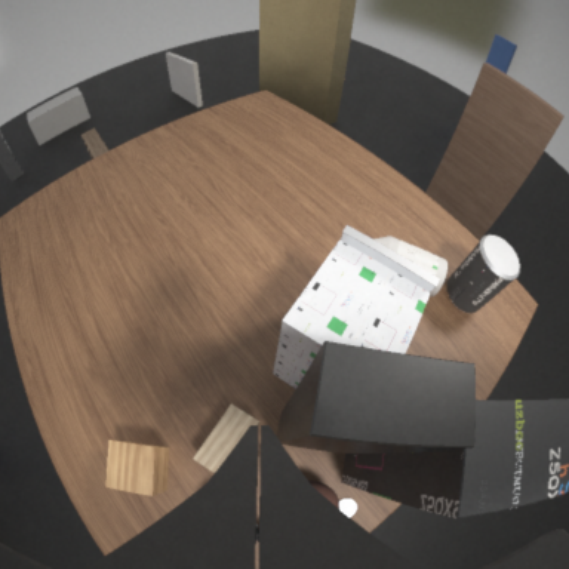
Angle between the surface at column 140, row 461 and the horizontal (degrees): 0
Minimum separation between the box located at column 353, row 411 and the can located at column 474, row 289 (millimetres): 251
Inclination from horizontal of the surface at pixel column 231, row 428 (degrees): 0
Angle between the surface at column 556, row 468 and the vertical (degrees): 90
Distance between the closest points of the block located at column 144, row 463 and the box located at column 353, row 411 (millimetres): 124
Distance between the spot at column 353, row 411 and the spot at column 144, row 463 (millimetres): 255
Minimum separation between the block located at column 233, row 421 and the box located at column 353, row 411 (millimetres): 23
